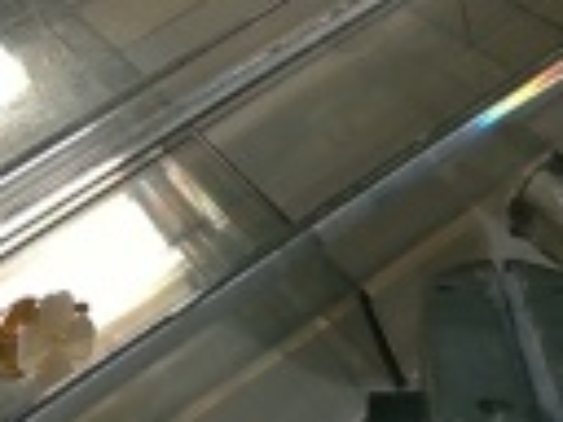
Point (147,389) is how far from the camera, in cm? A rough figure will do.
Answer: 9
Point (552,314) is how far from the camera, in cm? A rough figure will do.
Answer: 9
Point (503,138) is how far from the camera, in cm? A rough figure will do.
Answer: 10
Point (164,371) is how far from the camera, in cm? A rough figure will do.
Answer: 9
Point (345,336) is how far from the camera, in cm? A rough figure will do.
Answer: 10
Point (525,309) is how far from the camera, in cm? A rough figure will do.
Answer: 9
